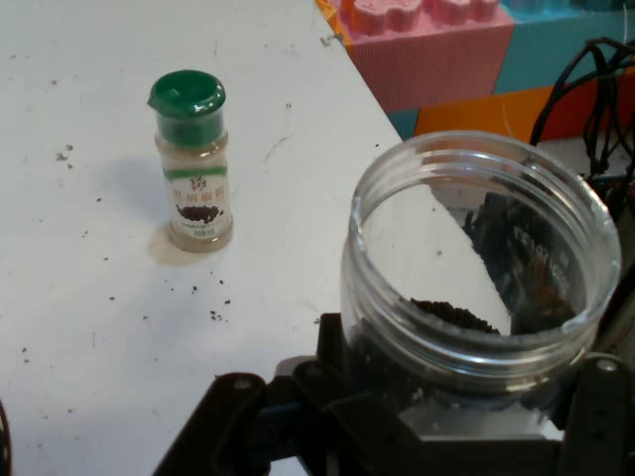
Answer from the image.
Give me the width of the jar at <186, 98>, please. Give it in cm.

3.3

